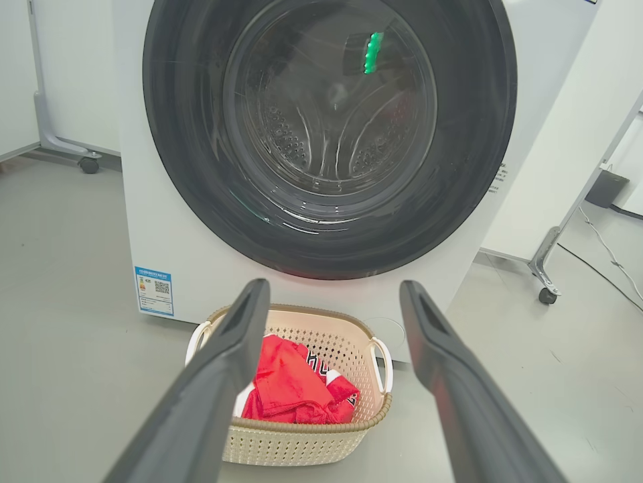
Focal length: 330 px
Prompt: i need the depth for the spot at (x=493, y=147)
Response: 364 mm.

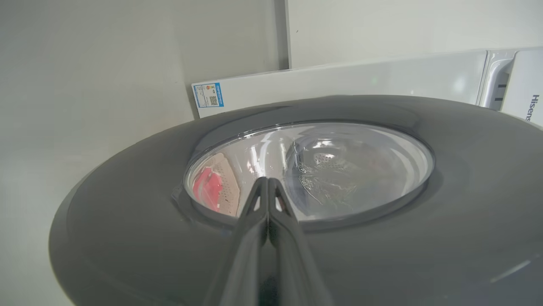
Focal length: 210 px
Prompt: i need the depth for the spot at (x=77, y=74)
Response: 379 mm.

